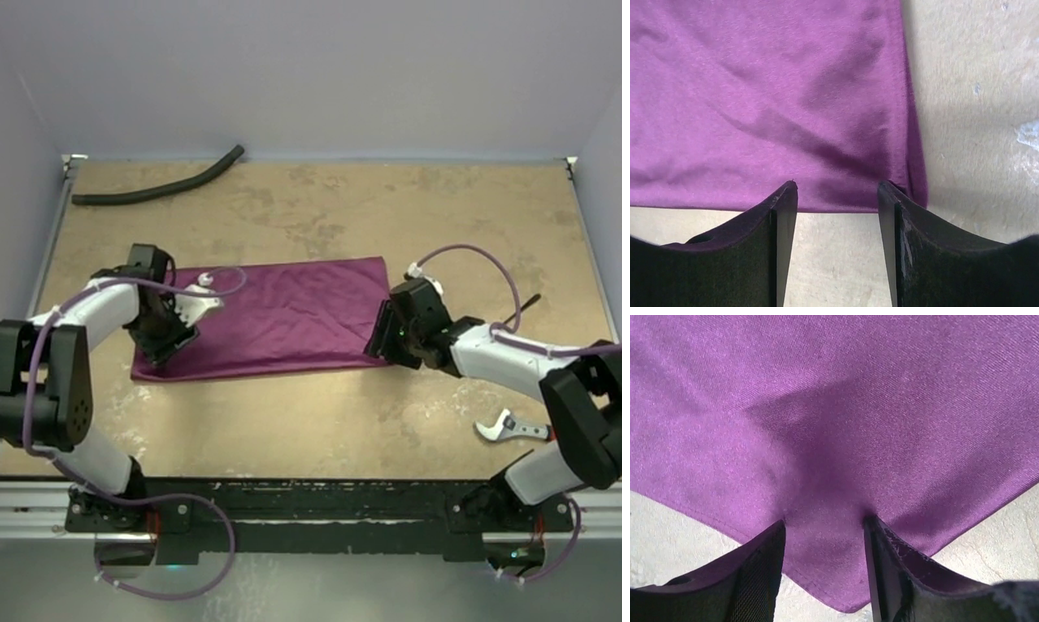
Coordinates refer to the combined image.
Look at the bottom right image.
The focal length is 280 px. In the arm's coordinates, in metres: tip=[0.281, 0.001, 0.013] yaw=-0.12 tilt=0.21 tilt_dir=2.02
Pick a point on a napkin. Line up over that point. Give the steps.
Napkin: pixel (836, 415)
Where the gripper would land: (830, 520)
Error right in the image: about 0.004 m
Error up in the image: about 0.061 m
Image right, in the arm's axes = (cos(yaw), sin(yaw)) = (cos(-0.12), sin(-0.12)) = (0.993, -0.120)
Image up, in the arm's axes = (-sin(yaw), cos(yaw)) = (0.120, 0.993)
Move = error right * image right + error up * image up = 0.004 * (0.993, -0.120) + 0.061 * (0.120, 0.993) = (0.011, 0.060) m
Goal = tip + move = (0.281, 0.001) + (0.011, 0.060) = (0.292, 0.061) m
Length of the move = sqrt(0.011^2 + 0.060^2) = 0.061 m
Already lined up (within 0.02 m)? 0.061 >= 0.02, so no
